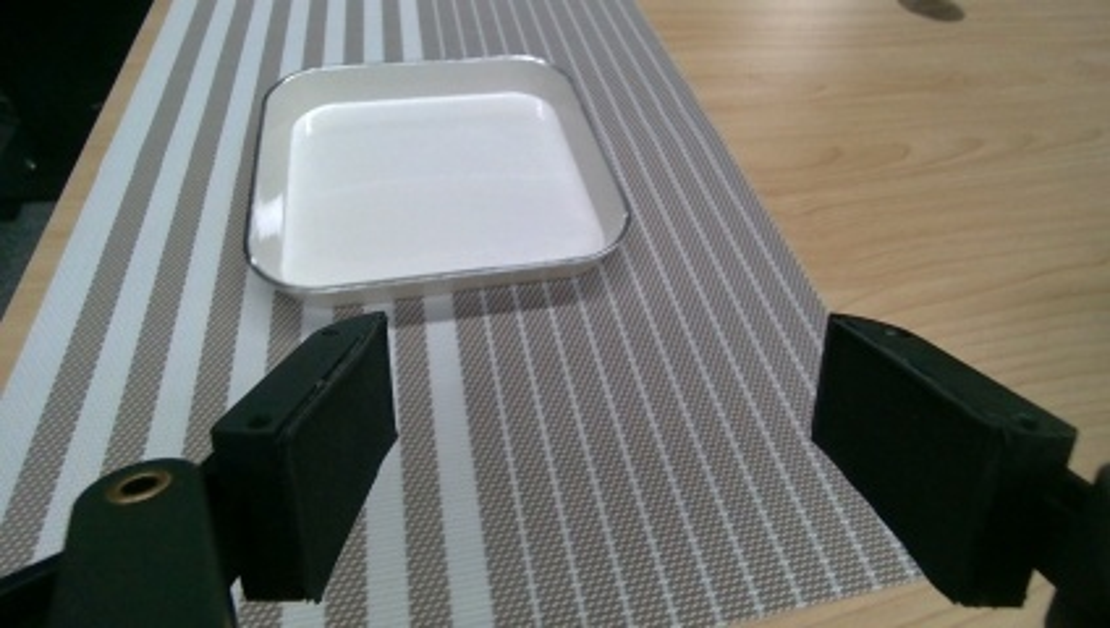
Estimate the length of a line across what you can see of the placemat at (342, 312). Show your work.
Actual span ~ 30.0 cm
Opposite edges: (43, 312), (823, 312)
Span in pixels = 823 - 43 = 780 px
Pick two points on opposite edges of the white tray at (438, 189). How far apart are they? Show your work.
Actual span ~ 15.0 cm
Opposite edges: (254, 190), (609, 169)
Span in pixels = sqrt((609 - 254)**2 + (190 - 169)**2) = 356 px
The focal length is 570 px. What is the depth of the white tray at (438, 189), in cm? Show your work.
Depth = focal length * actual span / span in pixels = 570 * 15.0 / 356 = 24.0 cm
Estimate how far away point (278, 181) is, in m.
0.25
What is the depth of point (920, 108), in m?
0.34
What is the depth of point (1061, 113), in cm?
34.8
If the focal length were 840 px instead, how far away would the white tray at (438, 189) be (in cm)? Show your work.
Depth = focal length * actual span / span in pixels = 840 * 15.0 / 356 = 35.4 cm
